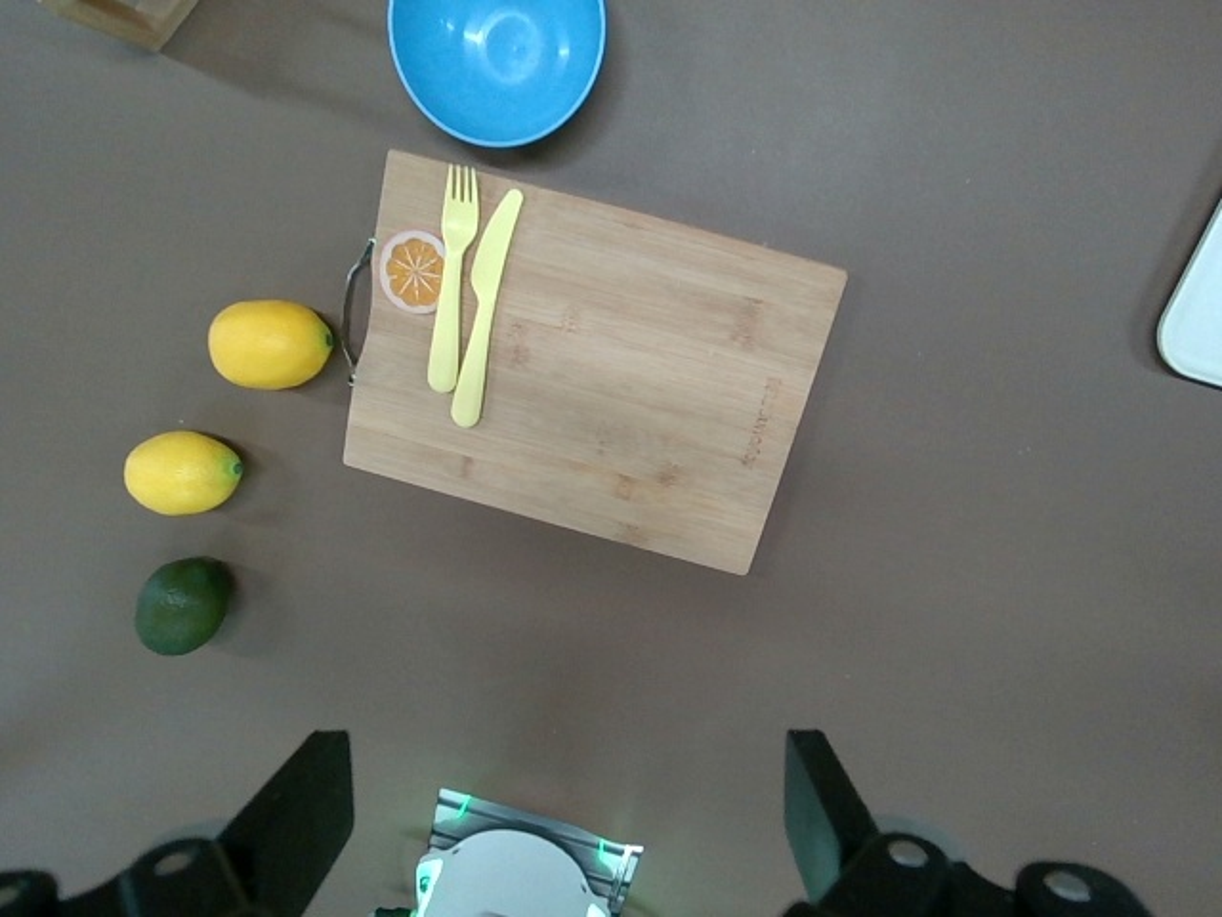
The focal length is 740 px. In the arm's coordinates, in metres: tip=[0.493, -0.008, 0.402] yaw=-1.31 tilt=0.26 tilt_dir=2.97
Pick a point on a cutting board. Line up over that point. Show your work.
Cutting board: pixel (659, 344)
Going straight down, the gripper lands at: (662, 379)
Gap right in the image ≈ -0.002 m
Gap up in the image ≈ 0.025 m
Image right, in the arm's axes = (cos(yaw), sin(yaw)) = (cos(-1.31), sin(-1.31)) = (0.258, -0.966)
Image up, in the arm's axes = (-sin(yaw), cos(yaw)) = (0.966, 0.258)
Move = gap right × image right + gap up × image up = -0.002 × (0.258, -0.966) + 0.025 × (0.966, 0.258) = (0.024, 0.008) m
Target = tip + move = (0.493, -0.008) + (0.024, 0.008) = (0.517, 0.000) m
Length of the move = √(0.024² + 0.008²) = 0.025 m
Already lined up (within 0.02 m)? 0.025 ≥ 0.02, so no
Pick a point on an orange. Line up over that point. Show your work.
Orange: pixel (413, 256)
Going straight down, the gripper lands at: (662, 379)
Gap right in the image ≈ -0.177 m
Gap up in the image ≈ 0.089 m
Image right, in the arm's axes = (cos(yaw), sin(yaw)) = (cos(-1.31), sin(-1.31)) = (0.258, -0.966)
Image up, in the arm's axes = (-sin(yaw), cos(yaw)) = (0.966, 0.258)
Move = gap right × image right + gap up × image up = -0.177 × (0.258, -0.966) + 0.089 × (0.966, 0.258) = (0.040, 0.194) m
Target = tip + move = (0.493, -0.008) + (0.040, 0.194) = (0.533, 0.186) m
Length of the move = √(0.040² + 0.194²) = 0.198 m
Already lined up (within 0.02 m)? 0.198 ≥ 0.02, so no
